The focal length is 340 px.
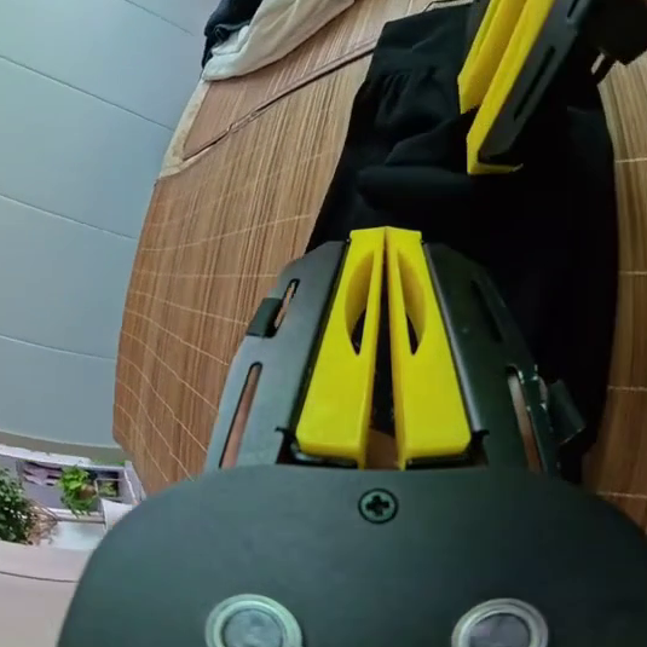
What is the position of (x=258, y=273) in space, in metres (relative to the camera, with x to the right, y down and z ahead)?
(-0.098, -0.070, 0.504)

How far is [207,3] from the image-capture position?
1.589 m

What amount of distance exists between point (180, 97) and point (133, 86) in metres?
0.307

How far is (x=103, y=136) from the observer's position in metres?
1.519

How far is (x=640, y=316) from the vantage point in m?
0.153

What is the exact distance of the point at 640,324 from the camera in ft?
0.503

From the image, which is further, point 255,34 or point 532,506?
point 255,34

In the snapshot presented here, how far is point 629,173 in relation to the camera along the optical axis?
151mm

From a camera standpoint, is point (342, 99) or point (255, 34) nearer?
point (342, 99)

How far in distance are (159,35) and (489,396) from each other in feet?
8.204

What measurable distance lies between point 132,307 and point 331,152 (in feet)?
3.292

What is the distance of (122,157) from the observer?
161.6 cm

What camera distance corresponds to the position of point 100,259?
166.5 cm

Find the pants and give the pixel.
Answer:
[543, 230]

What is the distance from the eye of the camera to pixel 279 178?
49.6 centimetres

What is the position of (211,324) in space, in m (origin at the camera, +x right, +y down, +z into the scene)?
(-0.203, 0.008, 0.616)

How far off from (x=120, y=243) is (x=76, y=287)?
0.340m
